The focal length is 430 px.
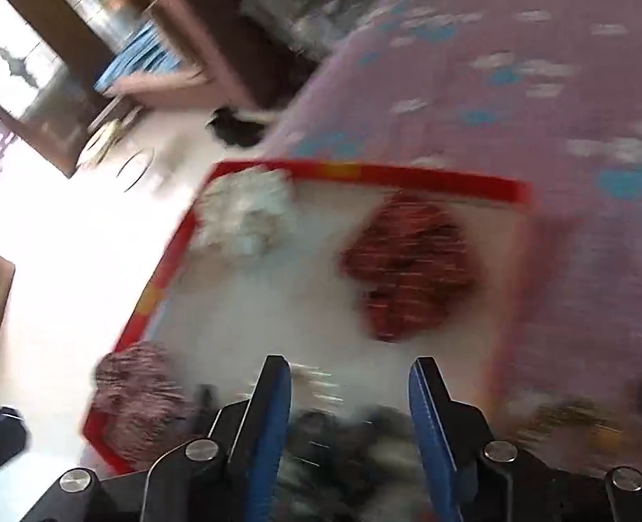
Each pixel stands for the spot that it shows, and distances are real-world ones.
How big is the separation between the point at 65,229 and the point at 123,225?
2.531ft

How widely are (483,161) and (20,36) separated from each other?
3.489 meters

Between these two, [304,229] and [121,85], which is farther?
[121,85]

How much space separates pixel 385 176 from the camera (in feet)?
0.939

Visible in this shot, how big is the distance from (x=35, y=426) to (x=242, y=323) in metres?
2.088

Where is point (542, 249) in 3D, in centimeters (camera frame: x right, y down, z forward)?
(13.1, -0.7, 23.3)

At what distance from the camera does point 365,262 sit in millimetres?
241

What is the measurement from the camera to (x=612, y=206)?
0.724ft

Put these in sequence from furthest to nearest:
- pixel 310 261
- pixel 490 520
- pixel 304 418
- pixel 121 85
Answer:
1. pixel 121 85
2. pixel 310 261
3. pixel 304 418
4. pixel 490 520

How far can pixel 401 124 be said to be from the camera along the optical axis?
1.116ft

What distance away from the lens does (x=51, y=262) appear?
2364 mm

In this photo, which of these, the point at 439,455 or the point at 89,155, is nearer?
the point at 439,455

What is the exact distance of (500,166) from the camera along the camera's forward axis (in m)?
0.275

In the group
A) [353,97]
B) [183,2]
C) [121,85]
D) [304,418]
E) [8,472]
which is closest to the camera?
[304,418]

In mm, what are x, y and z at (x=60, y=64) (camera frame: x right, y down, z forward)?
(-2035, -1491, 2629)

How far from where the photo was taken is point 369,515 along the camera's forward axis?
0.524 feet

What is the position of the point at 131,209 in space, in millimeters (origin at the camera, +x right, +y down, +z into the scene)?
(-1011, -271, 2127)

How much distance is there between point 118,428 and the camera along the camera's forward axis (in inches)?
10.20

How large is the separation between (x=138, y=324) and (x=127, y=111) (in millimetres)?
2921

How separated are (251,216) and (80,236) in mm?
2462

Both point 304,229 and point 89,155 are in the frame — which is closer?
point 304,229

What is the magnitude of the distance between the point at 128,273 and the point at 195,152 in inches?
27.17

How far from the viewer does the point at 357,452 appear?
182 mm
